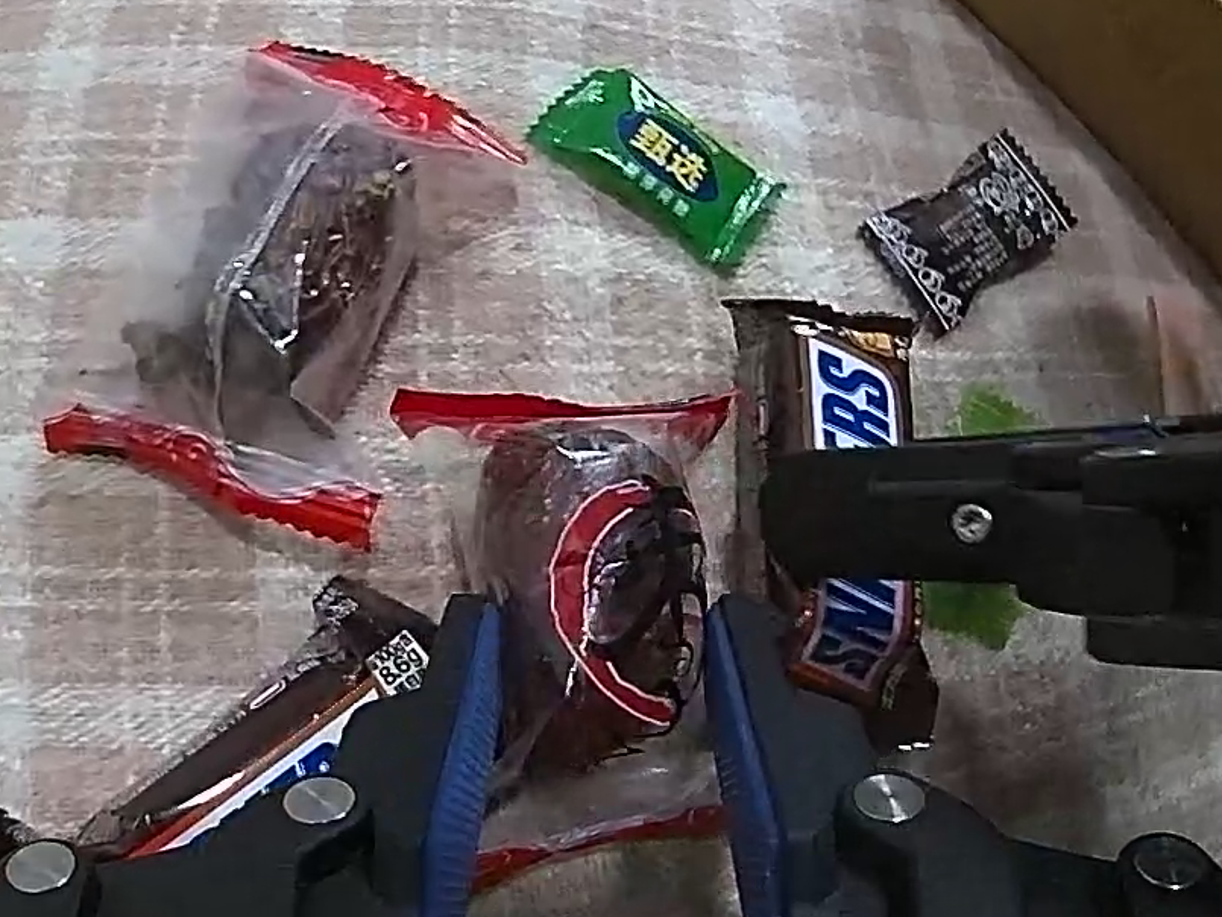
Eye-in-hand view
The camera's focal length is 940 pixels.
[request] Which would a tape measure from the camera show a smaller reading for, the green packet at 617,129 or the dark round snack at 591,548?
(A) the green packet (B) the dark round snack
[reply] (B) the dark round snack
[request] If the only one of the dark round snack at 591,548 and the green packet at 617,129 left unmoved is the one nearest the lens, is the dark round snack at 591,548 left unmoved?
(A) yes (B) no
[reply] (A) yes
